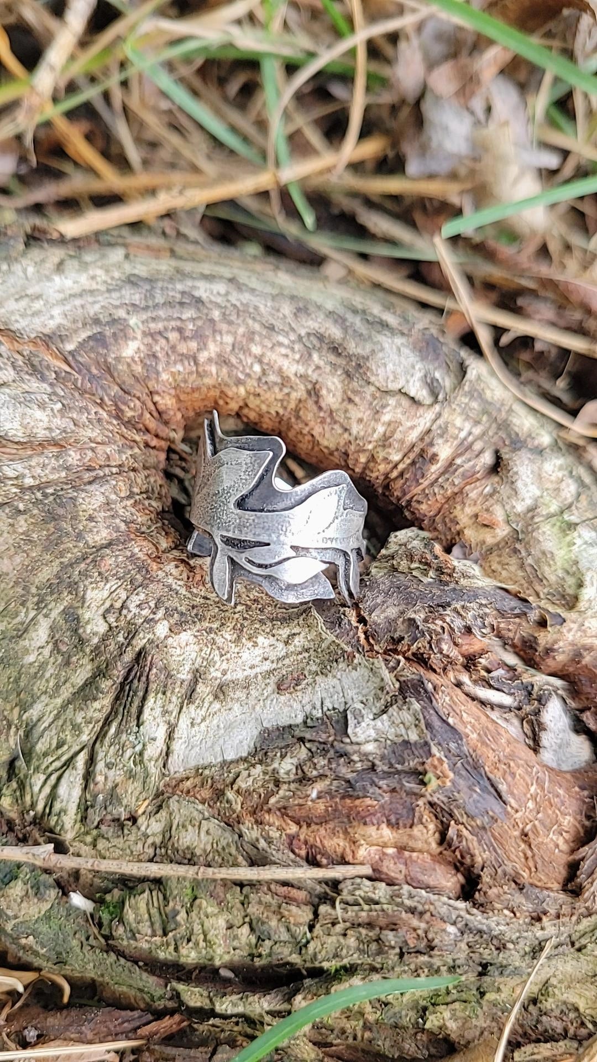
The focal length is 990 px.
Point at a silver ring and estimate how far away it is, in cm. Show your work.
Position in the image: (272, 520)
Endpoints: (198, 465), (357, 582)
Apparent span = √((357 − 198)² + (582 − 465)²) = 197 px
Actual span ≈ 2.7 cm
Distance from the camera = focal length × actual span ÷ apparent span = 990 × 2.7 ÷ 197 = 13.6 cm
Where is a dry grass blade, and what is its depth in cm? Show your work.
Position in the image: (207, 193)
Endpoints: (57, 228), (386, 146)
Apparent span = √((386 − 57)² + (228 − 146)²) = 339 px
Actual span ≈ 4.4 cm
Distance from the camera = focal length × actual span ÷ apparent span = 990 × 4.4 ÷ 339 = 12.8 cm
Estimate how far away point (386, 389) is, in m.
0.13
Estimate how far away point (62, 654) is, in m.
0.12
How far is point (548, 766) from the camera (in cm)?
12.1
